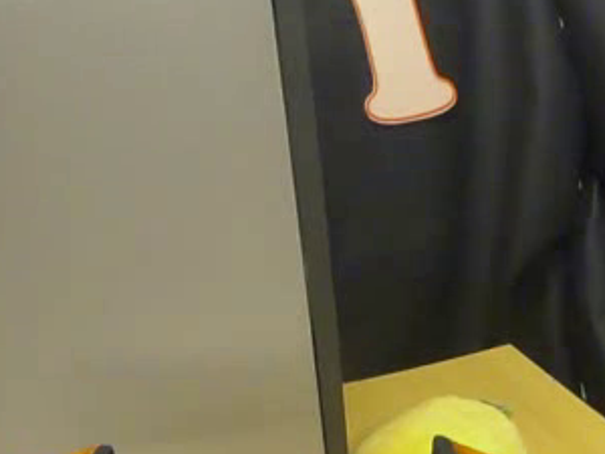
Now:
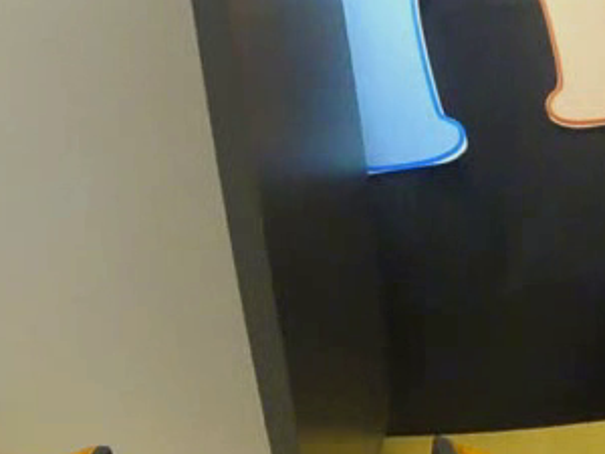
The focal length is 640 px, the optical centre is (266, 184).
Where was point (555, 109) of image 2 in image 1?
[372, 109]
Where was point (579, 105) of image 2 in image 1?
[390, 106]
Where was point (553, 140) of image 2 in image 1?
[370, 134]
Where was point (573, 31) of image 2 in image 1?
[385, 44]
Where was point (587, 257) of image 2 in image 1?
[400, 230]
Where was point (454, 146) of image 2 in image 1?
hidden
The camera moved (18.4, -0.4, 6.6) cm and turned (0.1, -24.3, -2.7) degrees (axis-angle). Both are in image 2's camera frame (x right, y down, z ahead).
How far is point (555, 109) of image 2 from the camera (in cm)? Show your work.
Same point in image 1: (372, 109)
Lens distortion: too large to triangulate
Estimated depth: about 76.7 cm
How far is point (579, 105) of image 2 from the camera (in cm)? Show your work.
Same point in image 1: (390, 106)
Lens distortion: too large to triangulate
Estimated depth: about 76.6 cm
